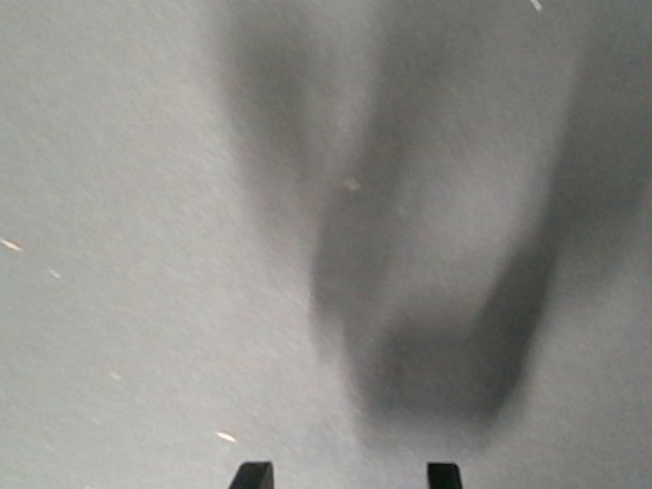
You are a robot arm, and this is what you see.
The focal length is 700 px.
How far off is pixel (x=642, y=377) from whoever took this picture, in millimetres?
Estimated at 169 mm.
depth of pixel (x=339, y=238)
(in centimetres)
Pixel (x=339, y=238) sits about 16.2 cm away.
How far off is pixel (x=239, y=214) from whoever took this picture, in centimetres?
It's 16.3 cm away.
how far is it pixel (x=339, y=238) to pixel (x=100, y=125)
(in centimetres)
Close to 5.8 cm.
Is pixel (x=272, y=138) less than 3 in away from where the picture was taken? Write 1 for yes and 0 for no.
0
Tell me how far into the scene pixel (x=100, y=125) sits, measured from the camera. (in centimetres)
Its depth is about 15.7 cm.
